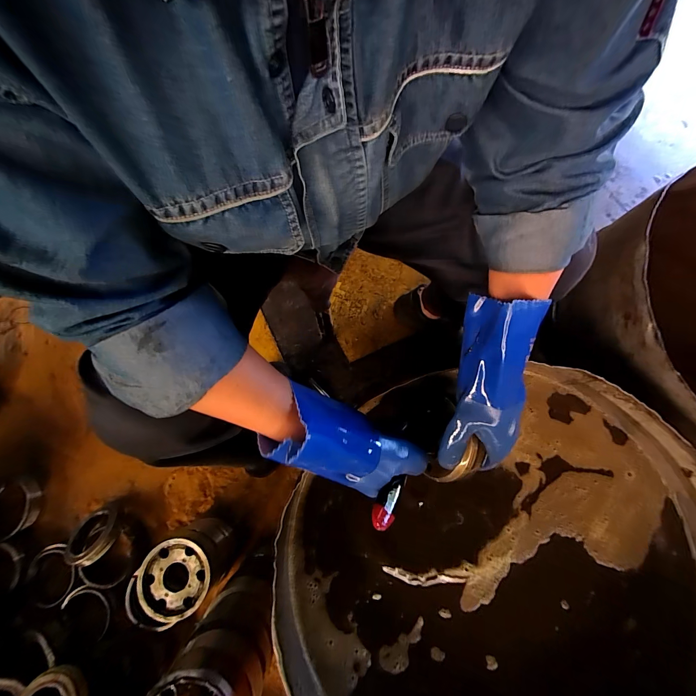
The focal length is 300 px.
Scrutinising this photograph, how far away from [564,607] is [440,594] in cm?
15.9

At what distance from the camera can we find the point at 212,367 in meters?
0.246

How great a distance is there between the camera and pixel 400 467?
32.5 centimetres

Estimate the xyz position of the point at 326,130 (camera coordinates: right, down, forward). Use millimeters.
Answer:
(-13, -137, 189)

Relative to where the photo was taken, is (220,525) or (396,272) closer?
(220,525)

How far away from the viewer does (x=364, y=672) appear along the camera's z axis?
1.247 feet

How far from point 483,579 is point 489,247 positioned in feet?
1.395

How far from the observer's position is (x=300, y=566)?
0.415m

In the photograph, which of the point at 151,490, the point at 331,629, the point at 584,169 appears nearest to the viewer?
the point at 584,169

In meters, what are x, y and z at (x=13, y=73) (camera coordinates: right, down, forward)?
(-0.130, -0.106, 0.117)

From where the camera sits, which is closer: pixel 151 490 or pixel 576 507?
pixel 576 507

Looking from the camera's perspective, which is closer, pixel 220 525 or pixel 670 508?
pixel 670 508

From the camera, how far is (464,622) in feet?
1.293

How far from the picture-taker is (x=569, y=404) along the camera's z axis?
45.5 cm

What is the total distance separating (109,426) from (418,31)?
36.9cm

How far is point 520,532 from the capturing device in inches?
16.24

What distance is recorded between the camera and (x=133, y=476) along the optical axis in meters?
0.687

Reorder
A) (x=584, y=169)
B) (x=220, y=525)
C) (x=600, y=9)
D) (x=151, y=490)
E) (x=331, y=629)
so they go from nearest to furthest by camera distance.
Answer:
(x=600, y=9)
(x=584, y=169)
(x=331, y=629)
(x=220, y=525)
(x=151, y=490)

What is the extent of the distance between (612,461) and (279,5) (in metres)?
0.593

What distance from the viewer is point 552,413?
1.484ft

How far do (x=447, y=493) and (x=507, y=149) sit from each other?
422mm

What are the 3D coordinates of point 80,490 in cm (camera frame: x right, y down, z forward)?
(-58.0, 30.8, 65.2)

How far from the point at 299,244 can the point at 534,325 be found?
253 millimetres
